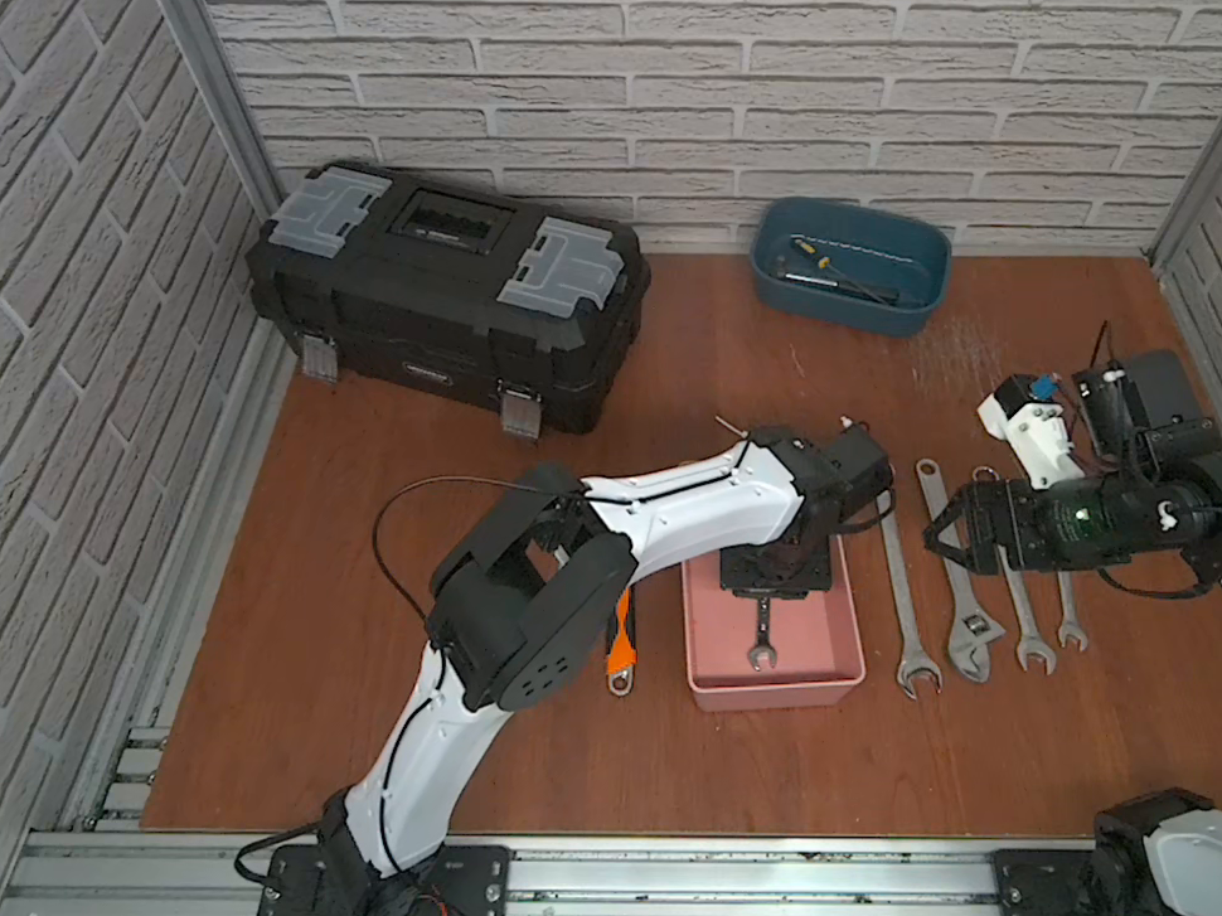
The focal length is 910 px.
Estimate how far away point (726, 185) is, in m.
1.193
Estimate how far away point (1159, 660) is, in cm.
88.4
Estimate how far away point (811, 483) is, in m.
0.674
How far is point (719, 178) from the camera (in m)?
1.186
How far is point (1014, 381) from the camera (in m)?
0.702
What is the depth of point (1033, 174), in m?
1.180
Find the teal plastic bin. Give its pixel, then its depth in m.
(864, 265), 1.214 m
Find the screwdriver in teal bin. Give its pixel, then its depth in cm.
(827, 262), 120.3 cm
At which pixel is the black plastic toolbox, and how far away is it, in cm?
(570, 295), 93.8 cm
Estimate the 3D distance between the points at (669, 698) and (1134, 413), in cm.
49.9
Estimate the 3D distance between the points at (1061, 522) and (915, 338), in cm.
51.7
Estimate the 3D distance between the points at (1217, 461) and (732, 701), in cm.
49.3
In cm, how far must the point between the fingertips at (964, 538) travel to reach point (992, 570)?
9.3
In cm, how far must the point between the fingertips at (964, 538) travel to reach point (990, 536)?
9.6
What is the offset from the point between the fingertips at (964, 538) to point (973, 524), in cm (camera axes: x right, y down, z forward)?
-2.1, -3.0, -9.0
